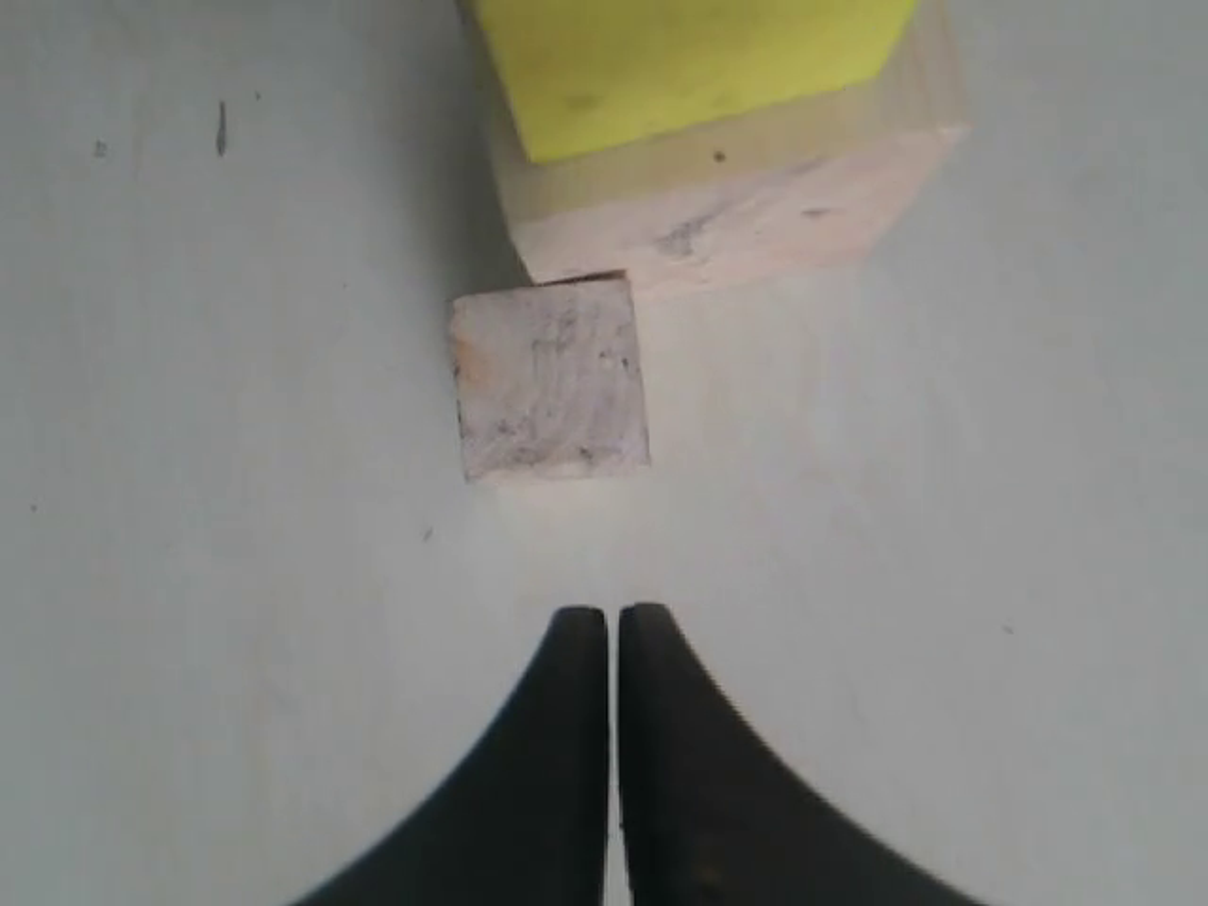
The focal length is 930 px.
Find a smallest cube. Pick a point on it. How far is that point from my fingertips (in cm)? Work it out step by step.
Where the fingertips would meet: pixel (612, 676), depth ~ 12.0 cm
Smallest cube: pixel (552, 397), depth ~ 19.0 cm
Ahead = object depth - fingertip depth = 19.0 - 12.0 = 7.0 cm
Right of the fingertips ~ -1.2 cm
Down from the fingertips ~ -3.7 cm
Straight-line distance = sqrt(ahead**2 + right**2 + down**2) = sqrt(7.0**2 + (-1.2)**2 + (-3.7)**2) = 8.0 cm
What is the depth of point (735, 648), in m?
0.221
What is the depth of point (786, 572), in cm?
22.3
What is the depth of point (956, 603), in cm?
22.0
